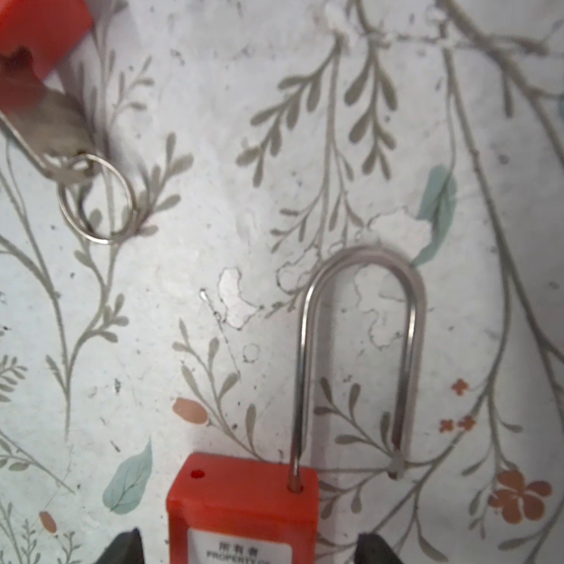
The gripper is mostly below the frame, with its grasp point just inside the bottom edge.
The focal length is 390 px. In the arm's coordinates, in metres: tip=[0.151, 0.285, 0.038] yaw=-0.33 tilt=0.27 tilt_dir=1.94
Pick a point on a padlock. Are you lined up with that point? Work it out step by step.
Padlock: at (240, 505)
Spot straight below the gripper: (248, 544)
Error right in the picture ≈ -0.002 m
Error up in the picture ≈ 0.010 m
Picture right, in the arm's axes = (cos(yaw), sin(yaw)) = (cos(-0.33), sin(-0.33)) = (0.946, -0.324)
Picture up, in the arm's axes = (-sin(yaw), cos(yaw)) = (0.324, 0.946)
Move = error right × picture right + error up × picture up = -0.002 × (0.946, -0.324) + 0.010 × (0.324, 0.946) = (0.001, 0.010) m
New position = tip + move = (0.151, 0.285) + (0.001, 0.010) = (0.152, 0.295) m
Length of the move = √(0.001² + 0.010²) = 0.010 m
Lined up (within 0.02 m)? 0.010 < 0.02, so yes
